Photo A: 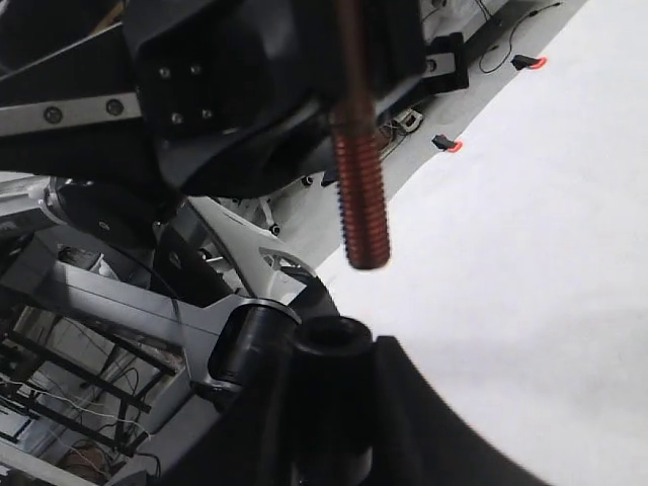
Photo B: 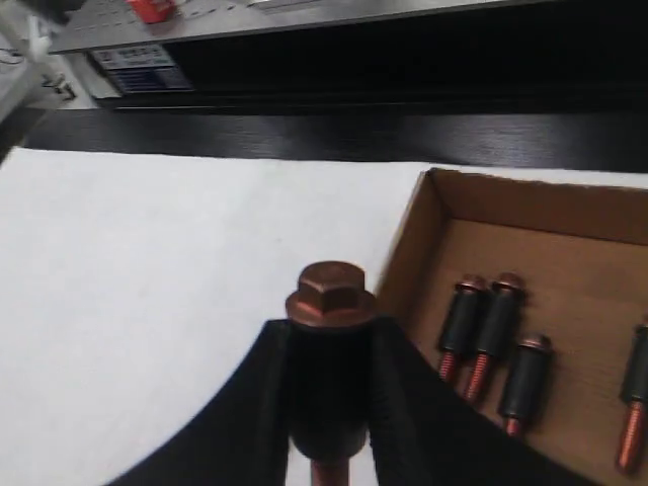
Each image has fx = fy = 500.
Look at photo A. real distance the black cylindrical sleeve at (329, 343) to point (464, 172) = 601 mm
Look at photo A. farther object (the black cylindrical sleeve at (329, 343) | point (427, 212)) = point (427, 212)
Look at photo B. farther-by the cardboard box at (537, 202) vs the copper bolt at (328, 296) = 176 mm
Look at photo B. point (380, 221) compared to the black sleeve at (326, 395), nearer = the black sleeve at (326, 395)
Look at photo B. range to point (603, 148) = 313 mm
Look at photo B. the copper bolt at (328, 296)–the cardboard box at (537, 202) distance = 211 mm
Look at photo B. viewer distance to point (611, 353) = 247 mm
